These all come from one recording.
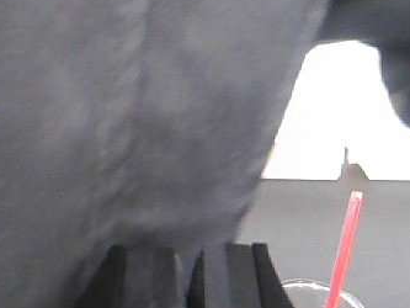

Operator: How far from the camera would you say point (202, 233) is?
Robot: The range from the camera to point (202, 233) is 12.1 cm.
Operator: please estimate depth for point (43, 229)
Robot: Point (43, 229) sits 10.4 cm from the camera.
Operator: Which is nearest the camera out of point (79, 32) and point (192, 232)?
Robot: The nearer to the camera, of point (79, 32) and point (192, 232), is point (79, 32).
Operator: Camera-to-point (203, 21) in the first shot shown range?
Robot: From the lens, point (203, 21) in the first shot shown is about 10.6 cm away.
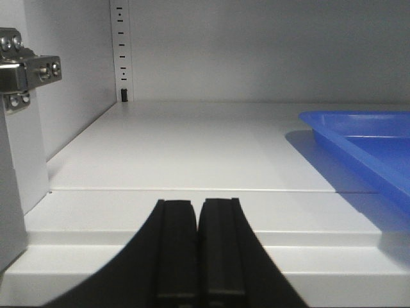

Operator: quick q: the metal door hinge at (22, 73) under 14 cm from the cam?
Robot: no
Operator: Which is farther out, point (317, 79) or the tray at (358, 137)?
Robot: In this photo, of point (317, 79) and the tray at (358, 137), the more distant one is point (317, 79).
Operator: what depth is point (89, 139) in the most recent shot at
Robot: Point (89, 139) in the most recent shot sits 36.6 cm from the camera.
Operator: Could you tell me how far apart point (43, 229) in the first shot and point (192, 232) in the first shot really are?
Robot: A straight line from point (43, 229) in the first shot to point (192, 232) in the first shot would be 3.0 cm long.
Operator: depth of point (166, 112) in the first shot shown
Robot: The camera sees point (166, 112) in the first shot shown at a depth of 10.9 cm.
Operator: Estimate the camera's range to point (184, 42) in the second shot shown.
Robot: The picture puts point (184, 42) in the second shot shown at a depth of 54.2 cm.
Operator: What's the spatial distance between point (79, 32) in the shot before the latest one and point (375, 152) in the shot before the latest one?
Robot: Measured in 3D, the distance from point (79, 32) in the shot before the latest one to point (375, 152) in the shot before the latest one is 62.8 cm.
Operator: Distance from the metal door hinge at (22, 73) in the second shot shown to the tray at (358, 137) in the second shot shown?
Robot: From the tray at (358, 137) in the second shot shown to the metal door hinge at (22, 73) in the second shot shown it is 33.3 cm.
